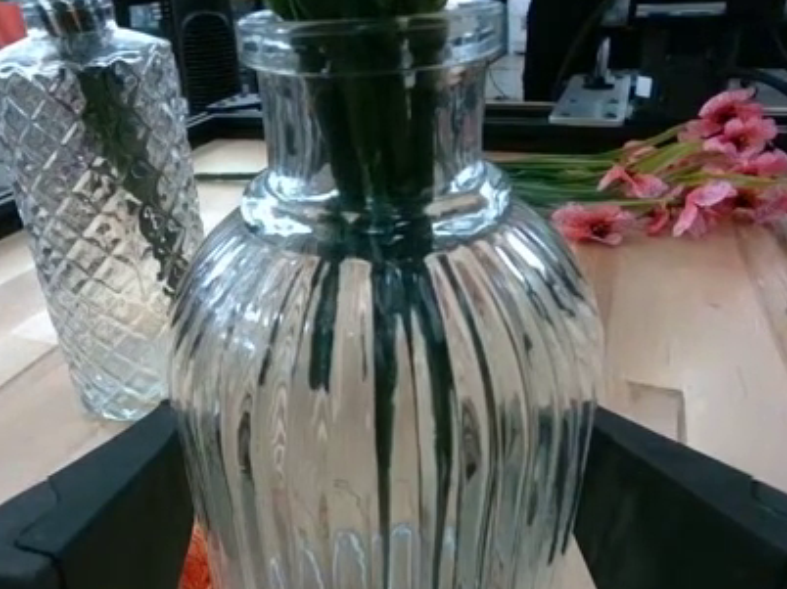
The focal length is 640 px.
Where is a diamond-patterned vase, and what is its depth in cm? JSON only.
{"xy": [85, 94], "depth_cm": 16.8}
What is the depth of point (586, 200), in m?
0.34
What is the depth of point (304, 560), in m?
0.08
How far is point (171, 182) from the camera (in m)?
0.19
